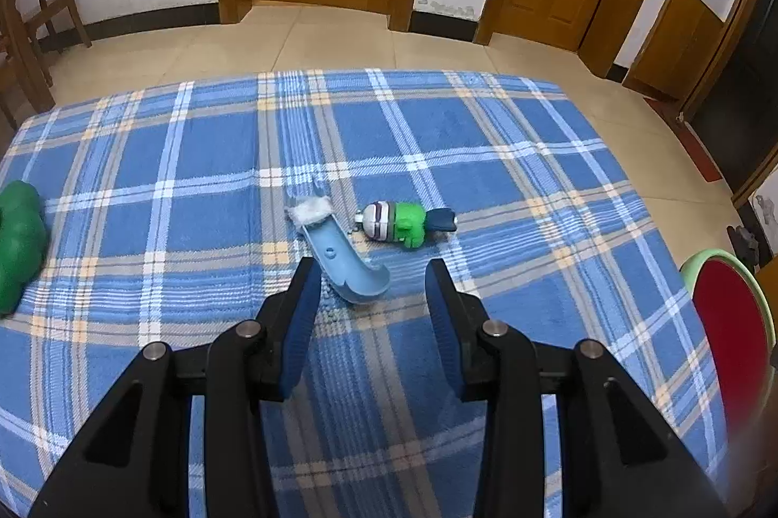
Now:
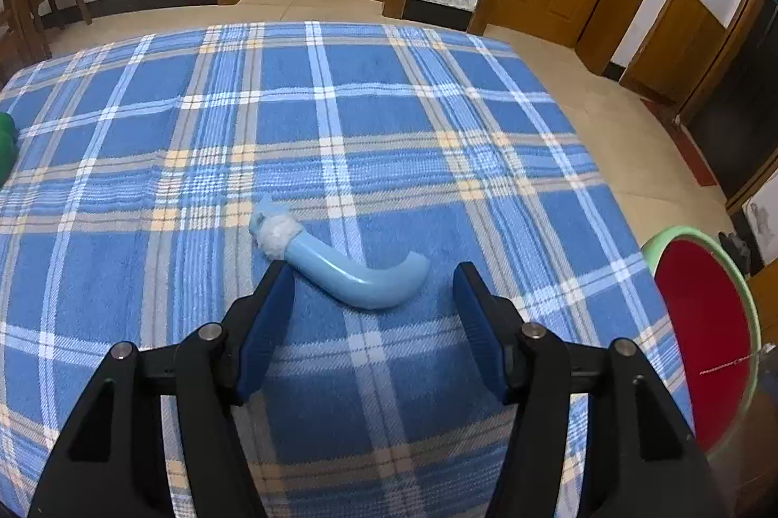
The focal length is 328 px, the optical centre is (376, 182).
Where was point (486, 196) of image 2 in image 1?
[576, 261]
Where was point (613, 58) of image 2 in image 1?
[616, 60]
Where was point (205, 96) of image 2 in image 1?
[285, 169]
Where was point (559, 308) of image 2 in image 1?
[634, 350]
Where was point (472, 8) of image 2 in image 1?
[477, 18]
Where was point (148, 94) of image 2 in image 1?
[209, 164]
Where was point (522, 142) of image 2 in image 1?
[592, 198]
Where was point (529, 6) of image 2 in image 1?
[531, 13]
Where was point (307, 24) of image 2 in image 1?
[368, 72]
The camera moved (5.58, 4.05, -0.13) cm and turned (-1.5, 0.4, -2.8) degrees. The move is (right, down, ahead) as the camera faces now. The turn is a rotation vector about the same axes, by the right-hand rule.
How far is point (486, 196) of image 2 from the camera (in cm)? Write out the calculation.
Same point in image 1: (576, 261)
Lens distortion: too large to triangulate
Depth ~ 16.7 cm
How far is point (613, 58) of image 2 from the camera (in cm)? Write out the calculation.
Same point in image 1: (616, 60)
Lens distortion: too large to triangulate
Depth ~ 158.5 cm
